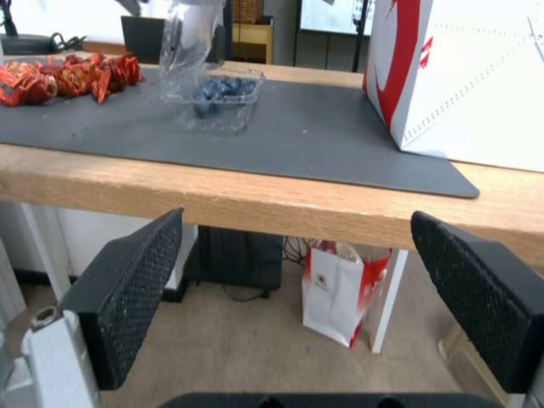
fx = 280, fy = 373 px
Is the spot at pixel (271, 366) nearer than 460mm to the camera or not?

Nope

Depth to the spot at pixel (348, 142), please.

317mm

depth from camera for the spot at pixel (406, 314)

1211mm

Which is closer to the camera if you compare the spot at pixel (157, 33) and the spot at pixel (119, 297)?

The spot at pixel (119, 297)

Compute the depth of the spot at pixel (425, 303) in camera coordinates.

1262mm

